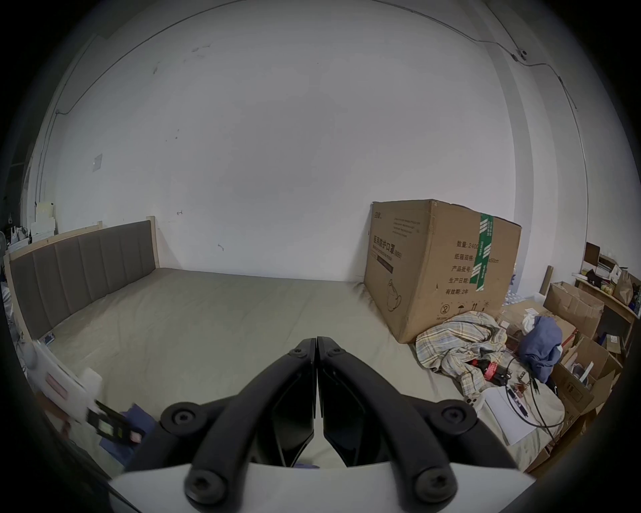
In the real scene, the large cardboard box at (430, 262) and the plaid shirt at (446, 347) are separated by 0.281 meters, point to point.
